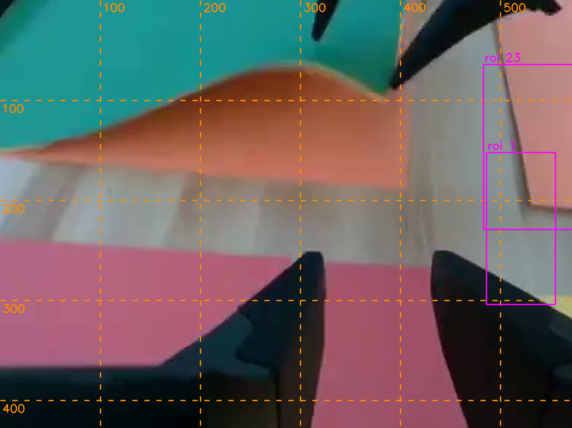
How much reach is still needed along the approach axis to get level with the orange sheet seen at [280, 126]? Approx. 6.9 in.
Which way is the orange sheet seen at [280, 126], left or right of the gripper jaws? Left.
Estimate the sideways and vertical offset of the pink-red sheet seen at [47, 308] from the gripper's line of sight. Left by 5.6 in, then down by 2.5 in.
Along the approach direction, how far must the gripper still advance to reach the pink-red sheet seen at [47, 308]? Approx. 3.2 in.
